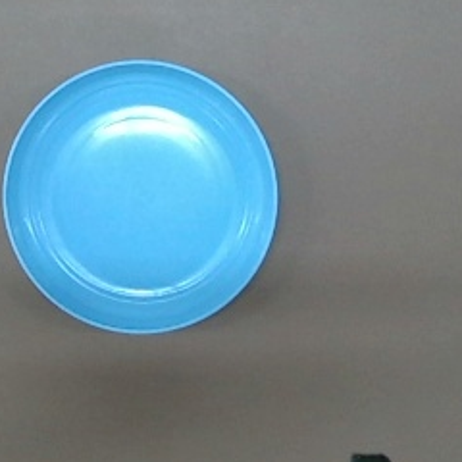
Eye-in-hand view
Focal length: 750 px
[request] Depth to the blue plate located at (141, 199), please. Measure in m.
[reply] 0.554 m
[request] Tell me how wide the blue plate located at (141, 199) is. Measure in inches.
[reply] 7.8 in
